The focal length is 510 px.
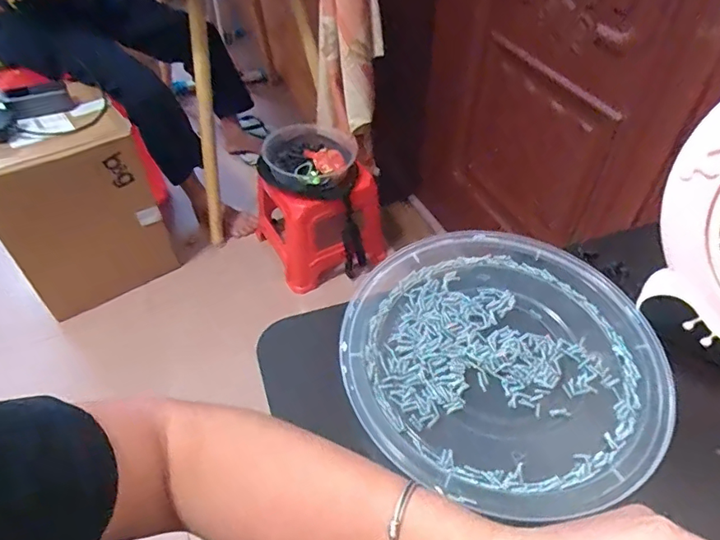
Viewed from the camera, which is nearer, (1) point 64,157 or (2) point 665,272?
(2) point 665,272

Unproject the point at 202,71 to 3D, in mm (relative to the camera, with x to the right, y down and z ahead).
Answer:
(-487, -613, 1570)

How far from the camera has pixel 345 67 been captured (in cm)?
127.8

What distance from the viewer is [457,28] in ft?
5.217

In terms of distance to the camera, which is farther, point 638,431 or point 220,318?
point 220,318

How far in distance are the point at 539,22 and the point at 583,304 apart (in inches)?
36.43

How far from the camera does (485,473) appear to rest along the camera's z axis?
33.0 centimetres

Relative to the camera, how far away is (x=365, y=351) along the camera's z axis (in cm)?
39.0

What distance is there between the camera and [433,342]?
0.396 metres

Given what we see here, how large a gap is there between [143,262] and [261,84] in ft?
3.824

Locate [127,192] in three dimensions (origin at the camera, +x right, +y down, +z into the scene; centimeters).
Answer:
(-63.2, -21.2, 139.3)

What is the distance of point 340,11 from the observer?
124.9cm

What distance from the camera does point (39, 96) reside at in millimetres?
1447

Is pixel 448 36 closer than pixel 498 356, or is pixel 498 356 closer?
pixel 498 356

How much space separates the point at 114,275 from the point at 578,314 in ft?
5.474

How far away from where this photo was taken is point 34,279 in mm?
1765

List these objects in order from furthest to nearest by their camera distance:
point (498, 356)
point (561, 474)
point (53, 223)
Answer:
1. point (53, 223)
2. point (498, 356)
3. point (561, 474)

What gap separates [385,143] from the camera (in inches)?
74.86

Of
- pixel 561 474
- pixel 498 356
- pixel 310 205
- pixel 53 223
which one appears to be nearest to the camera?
pixel 561 474

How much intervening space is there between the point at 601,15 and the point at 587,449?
929mm

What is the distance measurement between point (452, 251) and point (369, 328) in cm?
10.9

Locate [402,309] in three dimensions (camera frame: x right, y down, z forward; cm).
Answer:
(3.5, 3.2, 41.9)

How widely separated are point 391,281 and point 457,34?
4.638ft
